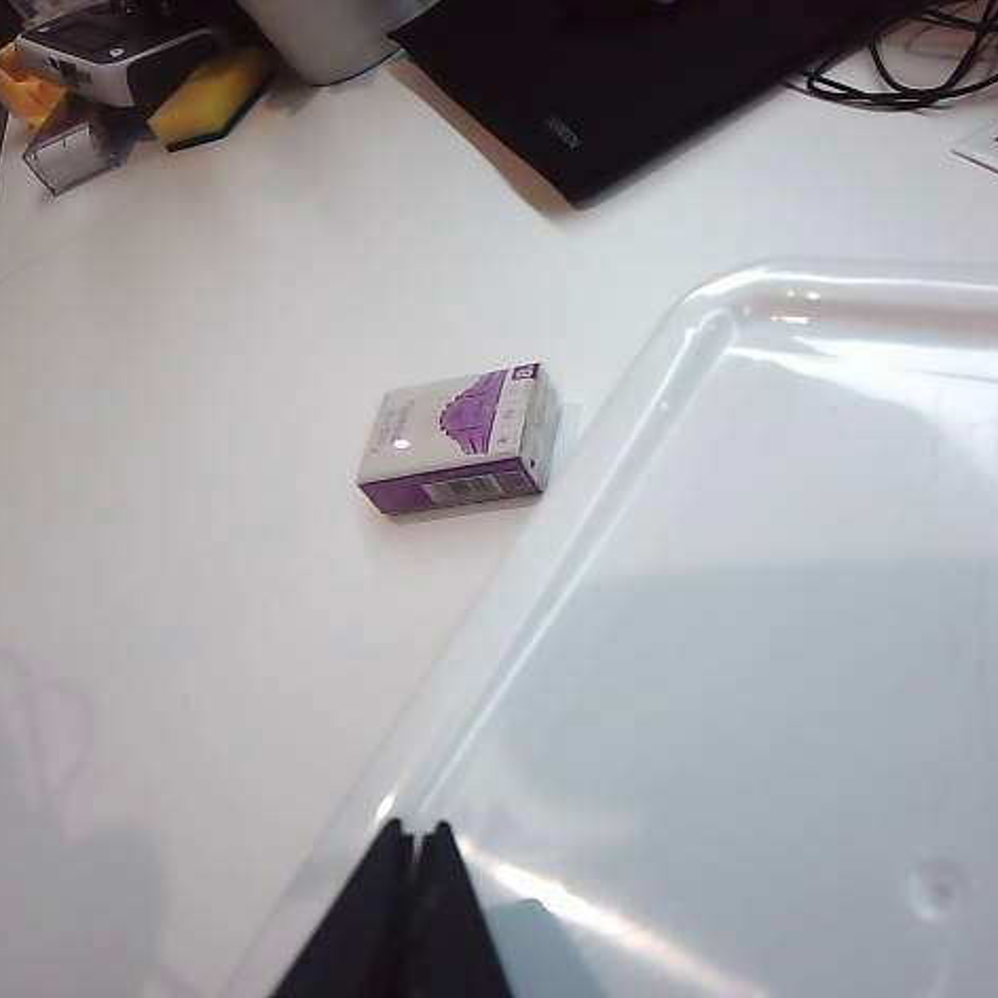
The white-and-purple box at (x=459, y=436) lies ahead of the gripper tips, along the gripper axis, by 10.8 inches.
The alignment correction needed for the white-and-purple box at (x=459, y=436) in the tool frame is 0.7 inches left and 4.0 inches down.
